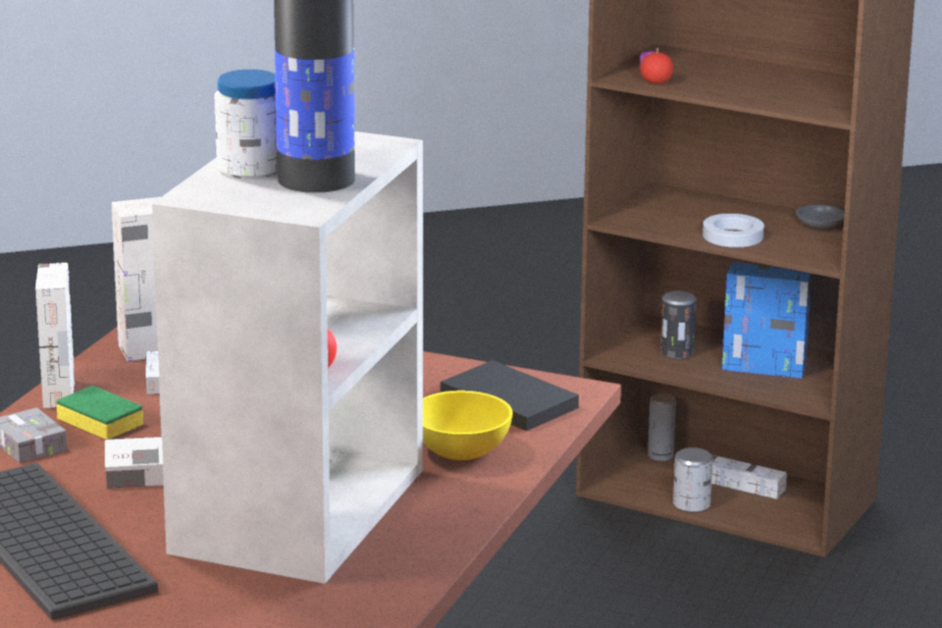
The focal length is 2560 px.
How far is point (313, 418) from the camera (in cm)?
285.4
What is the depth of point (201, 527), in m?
2.962
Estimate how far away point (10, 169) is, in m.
6.258
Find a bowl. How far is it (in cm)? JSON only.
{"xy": [464, 424], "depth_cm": 329.1}
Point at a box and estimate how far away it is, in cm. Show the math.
Pixel: (54, 333)
Opposite edges: (51, 264), (58, 398)
Apparent span = √((58 - 51)² + (398 - 264)²) = 134 px
Real span ≈ 17.6 cm
Depth = focal length × real span / apparent span = 2560 × 17.6 / 134 = 336.2 cm
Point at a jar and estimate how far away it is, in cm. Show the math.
Pixel: (246, 124)
Opposite edges: (244, 70), (247, 178)
Apparent span = √((247 - 244)² + (178 - 70)²) = 108 px
Real span ≈ 12.2 cm
Depth = focal length × real span / apparent span = 2560 × 12.2 / 108 = 289.2 cm
